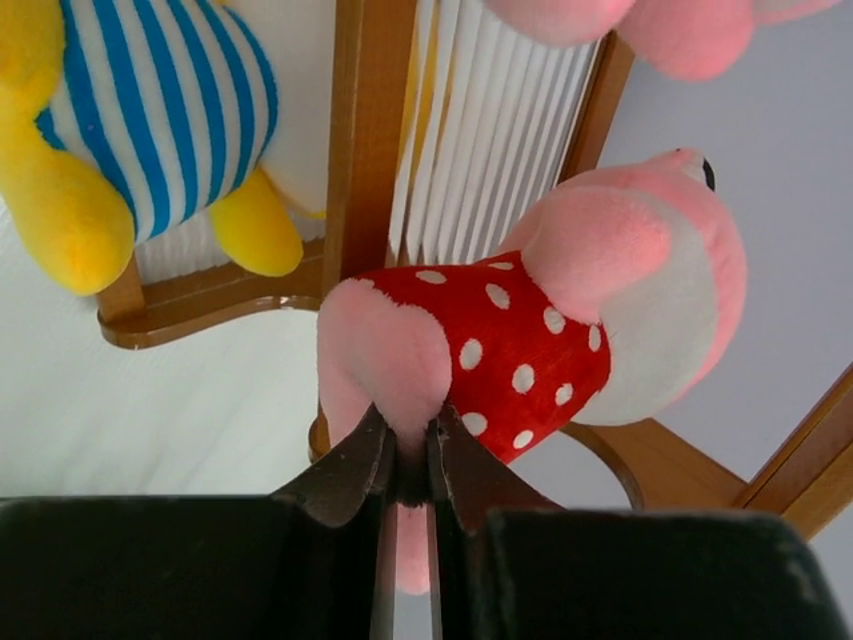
### In standard image coordinates, is the x value of the pink stuffed toy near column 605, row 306 greater than half the image width?
yes

### A hand reaching in from which edge of the photo is more likely to knock the pink stuffed toy, right or left?
right

